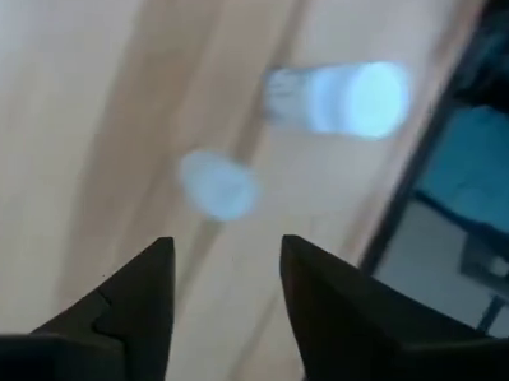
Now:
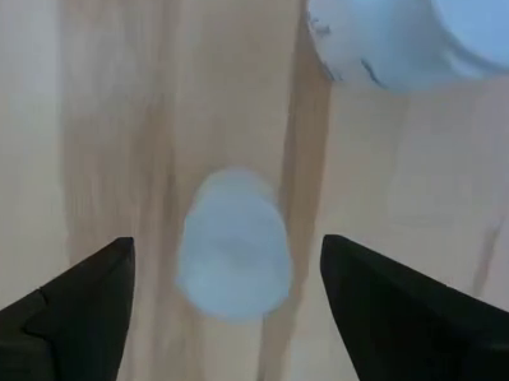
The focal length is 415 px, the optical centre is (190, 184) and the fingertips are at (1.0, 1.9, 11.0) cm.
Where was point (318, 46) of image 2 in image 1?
[272, 98]
